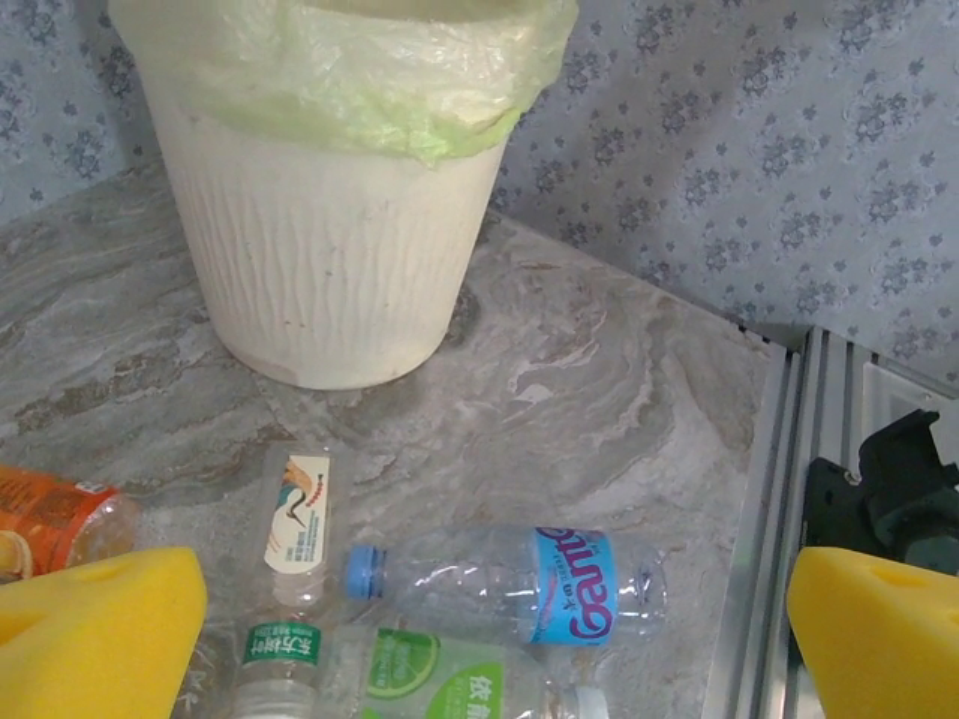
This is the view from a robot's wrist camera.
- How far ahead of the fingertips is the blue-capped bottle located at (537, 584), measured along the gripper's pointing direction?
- Approximately 18.7 centimetres.
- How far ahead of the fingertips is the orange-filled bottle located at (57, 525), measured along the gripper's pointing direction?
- Approximately 17.5 centimetres.
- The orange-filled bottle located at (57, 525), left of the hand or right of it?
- My answer: left.
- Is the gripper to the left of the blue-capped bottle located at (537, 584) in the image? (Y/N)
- Y
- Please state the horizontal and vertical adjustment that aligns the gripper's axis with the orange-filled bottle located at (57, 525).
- You'd move 23.6 centimetres to the left and 14.5 centimetres down.
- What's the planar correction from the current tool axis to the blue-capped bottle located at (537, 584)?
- To center the blue-capped bottle located at (537, 584) on the tool axis, the gripper moves 2.6 centimetres to the right and 19.7 centimetres down.
